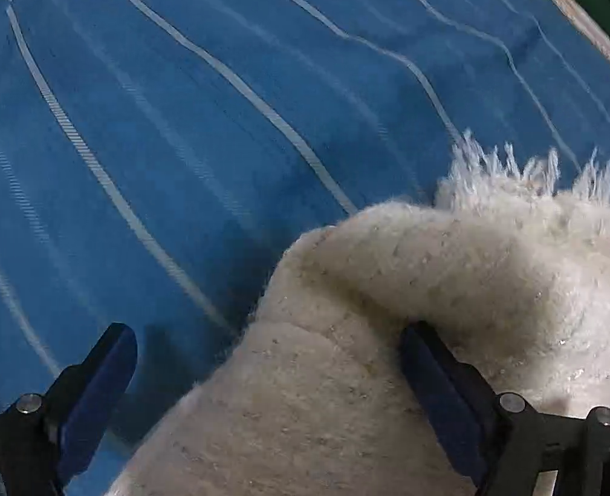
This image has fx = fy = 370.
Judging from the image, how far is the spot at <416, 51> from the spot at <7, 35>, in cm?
~22.6cm
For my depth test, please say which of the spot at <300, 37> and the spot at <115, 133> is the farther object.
The spot at <300, 37>
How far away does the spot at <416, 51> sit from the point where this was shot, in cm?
~15.9cm
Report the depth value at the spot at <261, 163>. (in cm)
~13.5cm
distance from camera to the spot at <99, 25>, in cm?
~13.7cm
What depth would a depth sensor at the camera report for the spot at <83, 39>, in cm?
~13.4cm
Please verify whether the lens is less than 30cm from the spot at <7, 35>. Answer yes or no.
Yes
